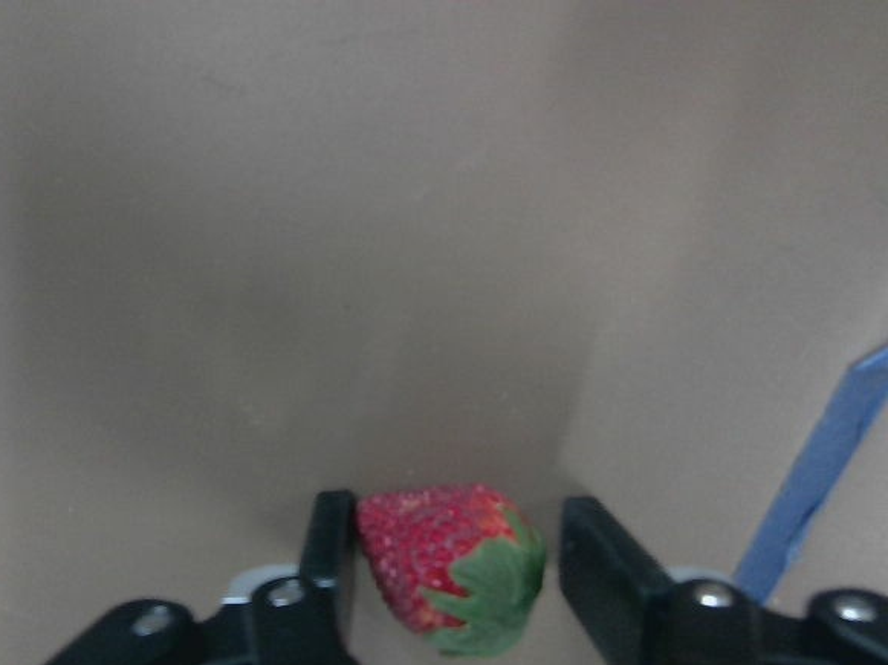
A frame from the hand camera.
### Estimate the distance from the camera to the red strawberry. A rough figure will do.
12 cm

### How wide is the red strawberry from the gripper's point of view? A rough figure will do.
3 cm

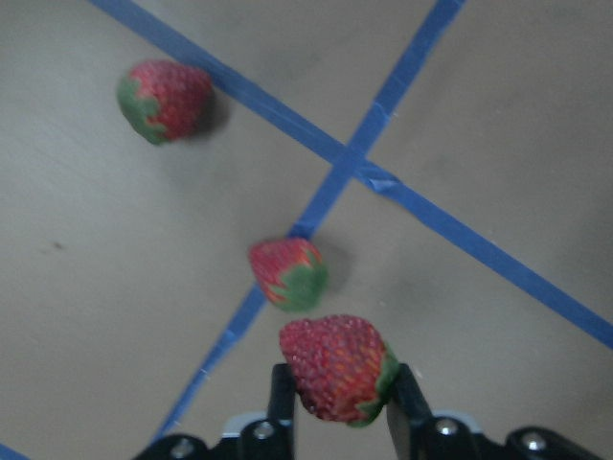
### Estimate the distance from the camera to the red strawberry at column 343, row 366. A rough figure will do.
13 cm

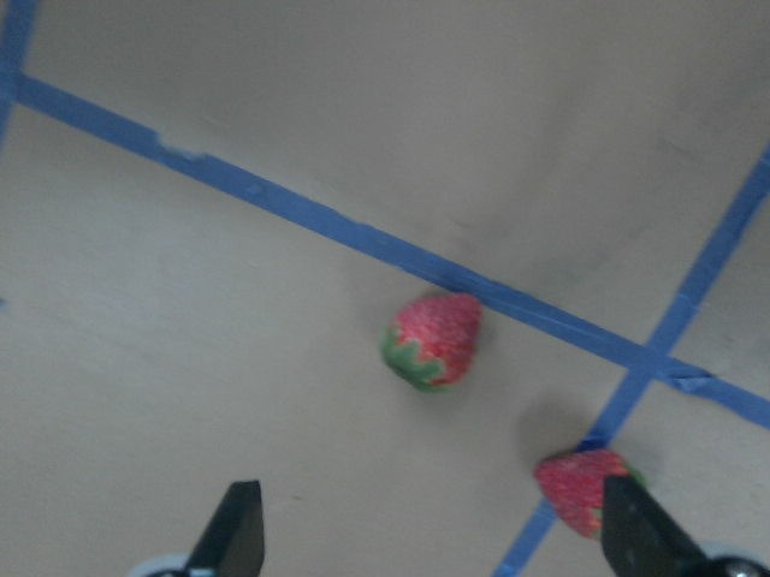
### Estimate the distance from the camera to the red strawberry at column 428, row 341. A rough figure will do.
17 cm

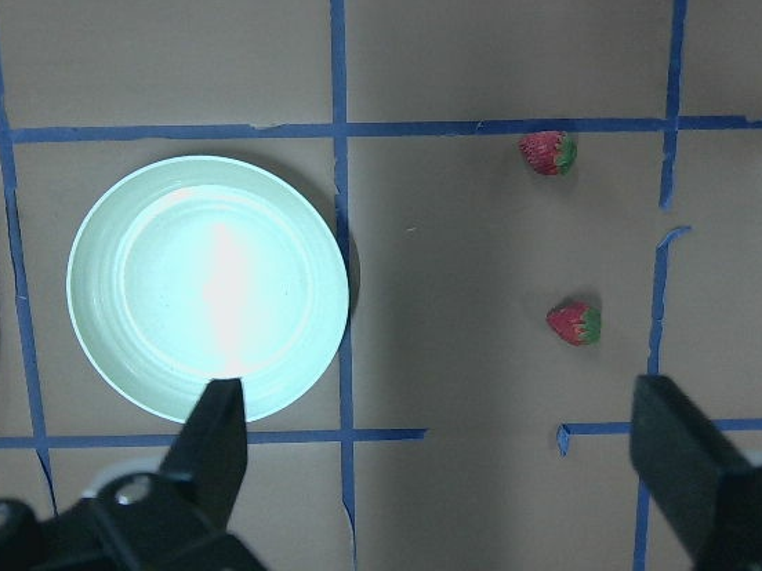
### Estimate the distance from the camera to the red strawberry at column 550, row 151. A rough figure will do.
43 cm

